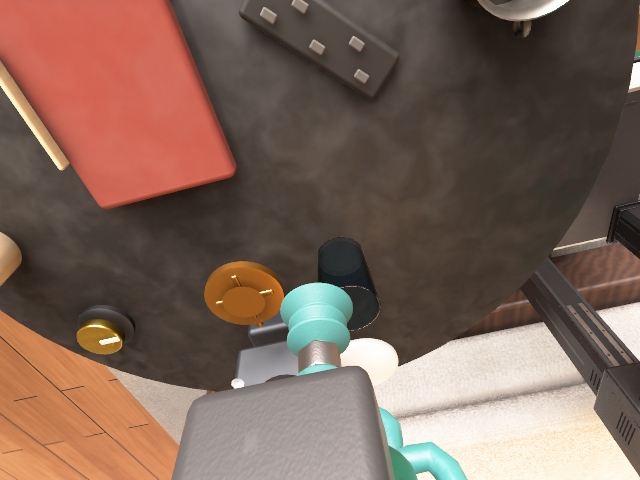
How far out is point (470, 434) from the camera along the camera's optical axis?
1.23 meters

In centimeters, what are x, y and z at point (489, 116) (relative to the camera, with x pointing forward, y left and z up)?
(42.0, -18.4, 13.4)

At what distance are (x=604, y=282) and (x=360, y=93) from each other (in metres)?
1.47

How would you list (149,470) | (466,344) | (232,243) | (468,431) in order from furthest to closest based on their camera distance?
(149,470)
(466,344)
(468,431)
(232,243)

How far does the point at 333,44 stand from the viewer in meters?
0.36

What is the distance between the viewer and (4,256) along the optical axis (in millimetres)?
454

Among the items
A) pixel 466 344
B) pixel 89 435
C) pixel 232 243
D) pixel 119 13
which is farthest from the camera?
pixel 89 435

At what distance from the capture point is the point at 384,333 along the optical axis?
0.61m

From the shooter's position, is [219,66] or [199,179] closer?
[219,66]

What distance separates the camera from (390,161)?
44.4cm

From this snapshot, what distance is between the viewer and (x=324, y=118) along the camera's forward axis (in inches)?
16.17

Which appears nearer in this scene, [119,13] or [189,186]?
[119,13]

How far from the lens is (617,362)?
806mm

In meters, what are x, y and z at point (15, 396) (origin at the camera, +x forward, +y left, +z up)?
(1.928, 1.515, -0.778)

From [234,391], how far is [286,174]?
1.293ft

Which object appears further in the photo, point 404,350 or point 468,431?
point 468,431

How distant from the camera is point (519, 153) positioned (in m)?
0.45

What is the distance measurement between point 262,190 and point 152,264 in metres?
0.18

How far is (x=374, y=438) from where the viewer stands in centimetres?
5.4

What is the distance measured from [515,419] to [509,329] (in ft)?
1.16

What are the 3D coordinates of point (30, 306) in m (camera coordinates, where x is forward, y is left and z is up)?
(0.538, 0.402, -0.092)

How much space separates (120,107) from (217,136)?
0.300 ft

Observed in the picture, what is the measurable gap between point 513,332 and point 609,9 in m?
1.30
